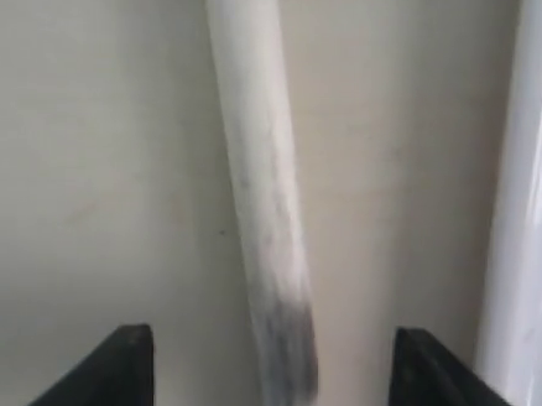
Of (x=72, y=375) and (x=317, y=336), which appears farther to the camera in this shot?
(x=317, y=336)

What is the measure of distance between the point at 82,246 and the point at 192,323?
1.21 inches

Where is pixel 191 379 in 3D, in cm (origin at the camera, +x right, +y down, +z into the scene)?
(-1.9, 4.2, 14.5)

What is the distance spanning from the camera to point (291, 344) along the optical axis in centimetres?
13.6

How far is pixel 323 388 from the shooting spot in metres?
0.144

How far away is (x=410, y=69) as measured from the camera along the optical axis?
0.129 meters

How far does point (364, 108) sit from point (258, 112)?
0.075 feet

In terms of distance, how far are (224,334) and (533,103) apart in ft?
0.274

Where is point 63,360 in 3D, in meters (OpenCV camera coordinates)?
(-0.049, 0.037, 0.145)

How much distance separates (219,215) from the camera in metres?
0.137

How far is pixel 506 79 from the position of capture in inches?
5.04

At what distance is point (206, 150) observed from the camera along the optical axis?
0.134 meters

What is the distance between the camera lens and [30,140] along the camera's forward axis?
135 mm

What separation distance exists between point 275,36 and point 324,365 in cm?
7.5

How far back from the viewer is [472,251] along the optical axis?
136 mm

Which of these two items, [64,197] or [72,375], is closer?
[72,375]

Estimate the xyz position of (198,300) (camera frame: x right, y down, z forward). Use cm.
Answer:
(-1.7, 2.3, 14.1)

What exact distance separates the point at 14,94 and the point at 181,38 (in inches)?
1.51

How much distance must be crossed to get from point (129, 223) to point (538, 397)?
103mm

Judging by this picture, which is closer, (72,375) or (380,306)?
(72,375)

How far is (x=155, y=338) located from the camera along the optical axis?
143 millimetres
